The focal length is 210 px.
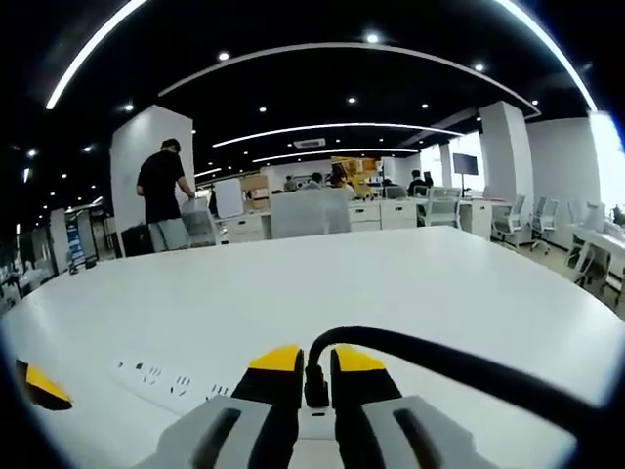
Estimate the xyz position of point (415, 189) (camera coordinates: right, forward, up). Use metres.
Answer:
(2.094, 3.840, 1.239)

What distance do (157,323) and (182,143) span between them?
328.1 cm

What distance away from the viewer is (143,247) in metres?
1.786

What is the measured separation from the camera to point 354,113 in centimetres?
387.9

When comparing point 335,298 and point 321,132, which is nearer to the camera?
point 335,298

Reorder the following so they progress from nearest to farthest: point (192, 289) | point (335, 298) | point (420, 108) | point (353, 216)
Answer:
point (335, 298) < point (192, 289) < point (353, 216) < point (420, 108)

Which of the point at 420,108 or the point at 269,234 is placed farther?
the point at 420,108

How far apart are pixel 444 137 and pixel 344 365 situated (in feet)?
22.112

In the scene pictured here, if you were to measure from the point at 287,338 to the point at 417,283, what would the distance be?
21.3cm

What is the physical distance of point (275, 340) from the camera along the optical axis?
20.6 centimetres

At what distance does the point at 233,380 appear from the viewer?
14.8 cm

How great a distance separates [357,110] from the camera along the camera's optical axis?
3.737 m

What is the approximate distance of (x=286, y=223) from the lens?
1.181m

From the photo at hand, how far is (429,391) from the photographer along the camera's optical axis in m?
0.115

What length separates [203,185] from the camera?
198.64 inches

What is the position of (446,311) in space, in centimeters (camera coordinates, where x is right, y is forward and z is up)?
(16.4, 21.1, -7.9)

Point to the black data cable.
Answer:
(439, 360)

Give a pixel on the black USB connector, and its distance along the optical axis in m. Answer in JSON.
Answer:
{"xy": [315, 383], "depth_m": 0.110}

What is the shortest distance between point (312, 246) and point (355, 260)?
172mm
